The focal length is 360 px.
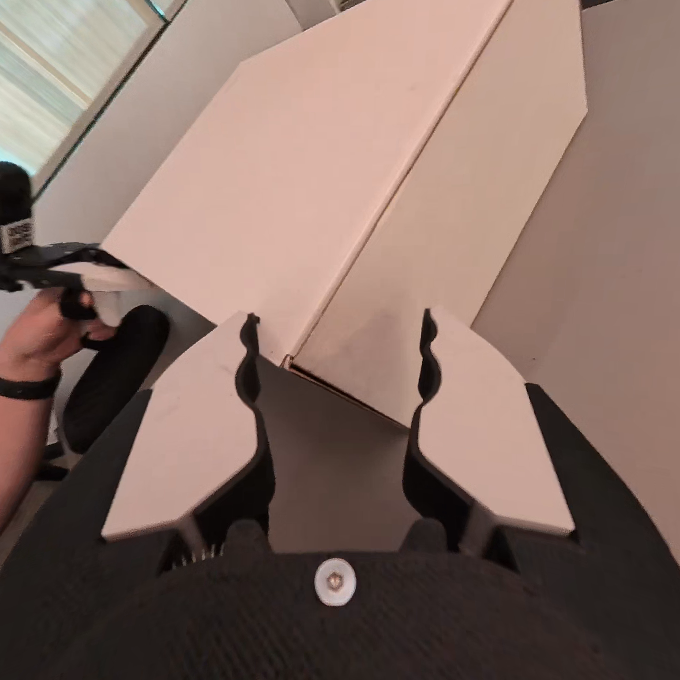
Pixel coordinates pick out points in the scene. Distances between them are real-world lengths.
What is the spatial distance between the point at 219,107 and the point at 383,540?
1.170ft

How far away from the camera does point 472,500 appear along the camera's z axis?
64 mm

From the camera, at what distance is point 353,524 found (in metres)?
0.197

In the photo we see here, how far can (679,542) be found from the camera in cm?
12.7

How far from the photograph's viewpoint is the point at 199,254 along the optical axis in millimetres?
201

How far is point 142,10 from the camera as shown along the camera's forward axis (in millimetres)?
2323

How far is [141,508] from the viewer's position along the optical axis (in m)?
0.065

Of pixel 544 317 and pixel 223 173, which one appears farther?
pixel 223 173

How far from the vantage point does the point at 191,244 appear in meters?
0.212

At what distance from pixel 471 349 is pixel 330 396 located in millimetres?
154

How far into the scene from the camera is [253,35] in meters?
2.753

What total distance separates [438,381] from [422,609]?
53 millimetres

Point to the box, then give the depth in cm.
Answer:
(307, 186), 16.9 cm

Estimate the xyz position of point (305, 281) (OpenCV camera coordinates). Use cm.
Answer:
(-1.3, -2.3, 13.9)

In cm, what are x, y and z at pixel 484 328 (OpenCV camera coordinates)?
(8.3, -0.7, 20.3)

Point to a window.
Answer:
(9, 49)

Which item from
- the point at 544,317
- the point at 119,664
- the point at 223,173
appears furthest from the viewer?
the point at 223,173

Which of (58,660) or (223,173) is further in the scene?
(223,173)

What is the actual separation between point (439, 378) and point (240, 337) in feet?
0.199
